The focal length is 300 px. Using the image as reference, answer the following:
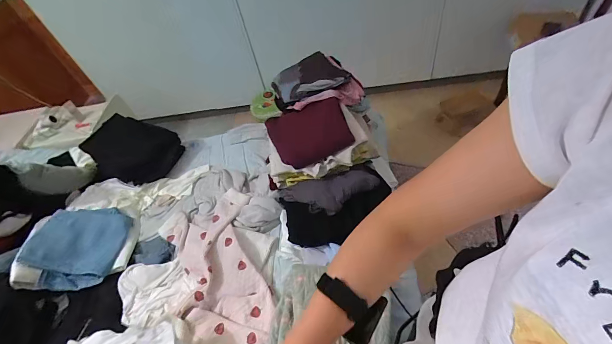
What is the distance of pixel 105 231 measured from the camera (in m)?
1.126

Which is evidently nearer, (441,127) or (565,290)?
(565,290)

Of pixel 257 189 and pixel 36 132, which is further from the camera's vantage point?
pixel 36 132

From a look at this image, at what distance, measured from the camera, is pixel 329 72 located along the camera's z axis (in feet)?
3.501

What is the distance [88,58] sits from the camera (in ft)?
5.514

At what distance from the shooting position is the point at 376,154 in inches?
43.82

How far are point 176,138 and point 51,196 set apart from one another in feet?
1.697

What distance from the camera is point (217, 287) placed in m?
0.979

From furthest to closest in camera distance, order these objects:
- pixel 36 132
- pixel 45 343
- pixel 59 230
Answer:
pixel 36 132, pixel 59 230, pixel 45 343

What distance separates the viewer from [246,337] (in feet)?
2.908

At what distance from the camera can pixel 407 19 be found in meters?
1.043

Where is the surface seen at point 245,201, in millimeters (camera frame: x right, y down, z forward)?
(-235, 116, 1157)

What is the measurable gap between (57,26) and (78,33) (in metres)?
0.097

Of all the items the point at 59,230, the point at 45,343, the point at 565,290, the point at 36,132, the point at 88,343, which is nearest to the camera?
the point at 565,290

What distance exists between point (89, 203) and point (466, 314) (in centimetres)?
135.7

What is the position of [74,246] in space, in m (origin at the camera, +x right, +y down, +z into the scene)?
(-0.816, 0.263, 1.052)

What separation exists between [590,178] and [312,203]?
79.5 cm

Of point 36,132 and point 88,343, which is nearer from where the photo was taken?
point 88,343

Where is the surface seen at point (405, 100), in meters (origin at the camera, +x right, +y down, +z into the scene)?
(0.557, -0.403, 1.671)

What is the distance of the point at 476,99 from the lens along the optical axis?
1637 millimetres

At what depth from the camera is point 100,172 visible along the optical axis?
130.6 centimetres

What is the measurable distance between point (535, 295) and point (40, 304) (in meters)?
1.336

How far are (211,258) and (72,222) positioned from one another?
0.551m
